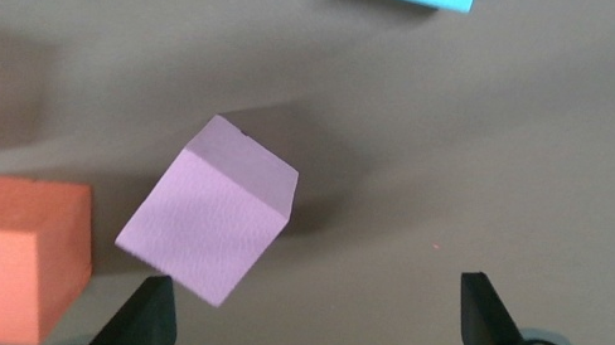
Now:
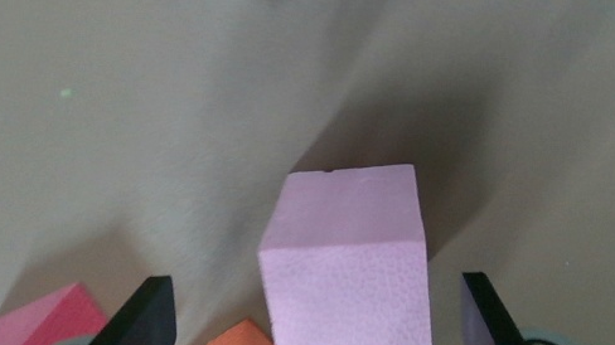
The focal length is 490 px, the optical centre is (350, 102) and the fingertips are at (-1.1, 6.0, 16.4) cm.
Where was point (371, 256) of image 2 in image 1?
[249, 205]
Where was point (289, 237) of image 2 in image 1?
[206, 153]
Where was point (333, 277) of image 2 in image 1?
[215, 200]
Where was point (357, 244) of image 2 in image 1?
[247, 191]
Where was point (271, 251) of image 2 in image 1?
[191, 153]
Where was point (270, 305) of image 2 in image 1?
[156, 187]
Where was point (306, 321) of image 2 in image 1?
[170, 216]
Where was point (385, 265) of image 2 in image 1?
[253, 216]
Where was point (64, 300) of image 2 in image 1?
out of view
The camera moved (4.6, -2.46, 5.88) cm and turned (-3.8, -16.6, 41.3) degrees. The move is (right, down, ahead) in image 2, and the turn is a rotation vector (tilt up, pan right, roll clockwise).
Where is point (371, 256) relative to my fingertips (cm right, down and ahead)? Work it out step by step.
Match in image 1: (249, 205)
Lens distortion: small
Corrected for the turn = (249, 205) rotated by (3.8, 16.6, -41.3) degrees = (462, 166)
Disparity in x = 462 − 371 = 91 px
Pixels from centre = 462 − 350 = 112 px
Depth = (focal length × move right − pixels from centre × move ahead) / disparity = (490 × 4.6 − 112 × 5.88) / 91 = (2254 − 658.56) / 91 = 1595.44 / 91 = 17.5 cm
Right of the camera = (x − centre x) × depth / focal length = (371 − 350) × 17.5 / 490 = 0.8 cm
Down from the camera = (y − centre y) × depth / focal length = (256 − 102) × 17.5 / 490 = 5.5 cm
From the fingertips = (right, down, depth) − fingertips = (0.8, 5.5, 17.5) − (-1.1, 6.0, 16.4) = (1.9, -0.5, 1.1) cm
Would closing now pinch that exact spot? maybe
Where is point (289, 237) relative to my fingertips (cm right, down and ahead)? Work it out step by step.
Match in image 1: (206, 153)
Lens distortion: small
Corrected for the turn = (206, 153) rotated by (3.8, 16.6, -41.3) degrees = (396, 153)
Disparity in x = 396 − 289 = 107 px
Pixels from centre = 396 − 350 = 46 px
Depth = (focal length × move right − pixels from centre × move ahead) / disparity = (490 × 4.6 − 46 × 5.88) / 107 = (2254 − 270.48) / 107 = 1983.52 / 107 = 18.5 cm
Right of the camera = (x − centre x) × depth / focal length = (289 − 350) × 18.5 / 490 = -2.3 cm
Down from the camera = (y − centre y) × depth / focal length = (237 − 102) × 18.5 / 490 = 5.1 cm
From the fingertips = (right, down, depth) − fingertips = (-2.3, 5.1, 18.5) − (-1.1, 6.0, 16.4) = (-1.2, -0.9, 2.1) cm
Would closing now pinch that exact spot? no
